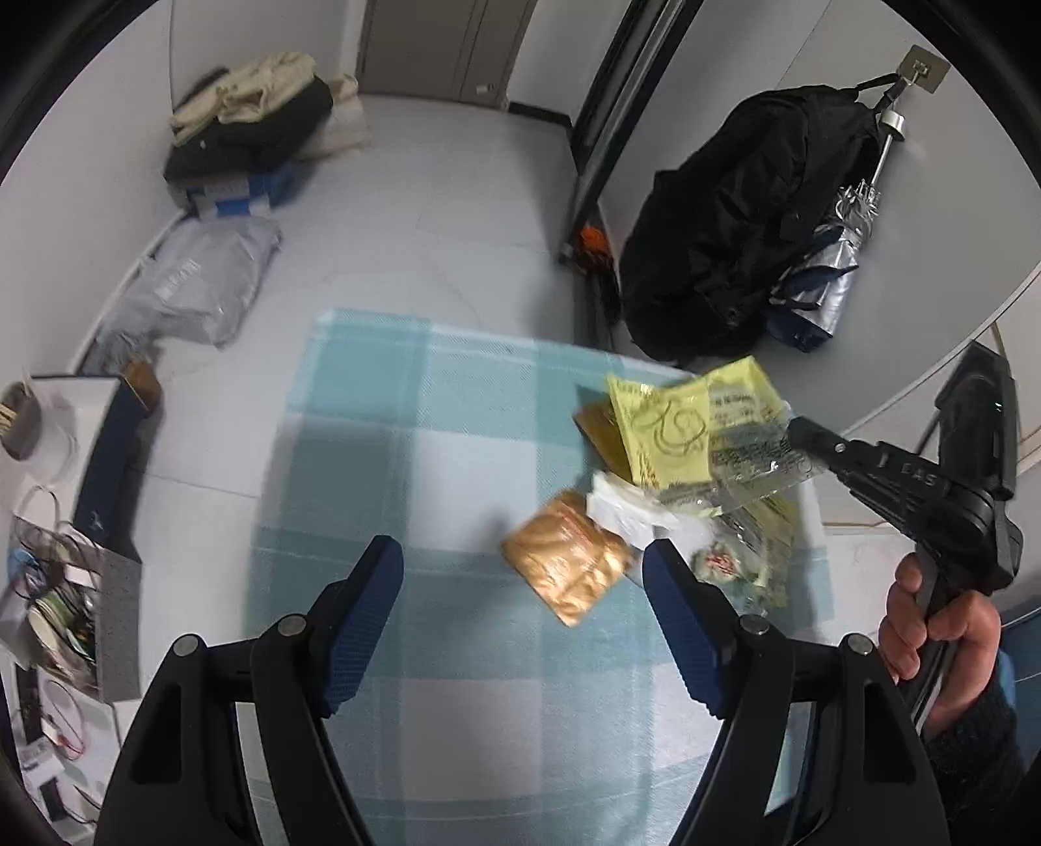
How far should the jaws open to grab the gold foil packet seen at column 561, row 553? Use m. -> ~0.061 metres
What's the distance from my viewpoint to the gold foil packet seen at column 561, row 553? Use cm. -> ~21.6 centimetres
